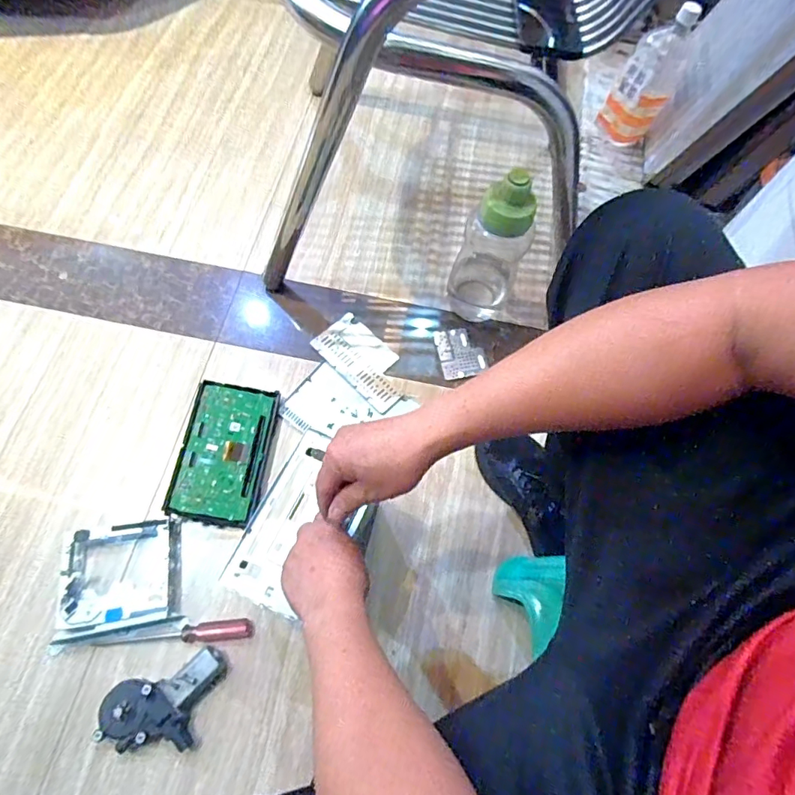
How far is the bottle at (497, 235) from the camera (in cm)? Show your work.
Opposite edges: (527, 171), (462, 318)
Physical span: about 25.6 cm
Span in pixels = sqrt((527 - 462)^2 + (318 - 171)^2) = 161 px
Focal length: about 480 px
Distance from the camera = focal length * physical span / span in pixels = 480 * 25.6 / 161 = 76.3 cm
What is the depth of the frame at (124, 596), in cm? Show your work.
Opposite edges: (55, 620), (187, 621)
Physical span: about 17.8 cm
Span in pixels = sqrt((187 - 55)^2 + (621 - 620)^2) = 132 px
Distance from the camera = focal length * physical span / span in pixels = 480 * 17.8 / 132 = 64.7 cm
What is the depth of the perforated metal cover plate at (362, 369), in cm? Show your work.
Opposite edges: (328, 327), (401, 398)
Physical span: about 17.5 cm
Span in pixels = sqrt((401 - 328)^2 + (398 - 327)^2) = 102 px
Distance from the camera = focal length * physical span / span in pixels = 480 * 17.5 / 102 = 82.4 cm
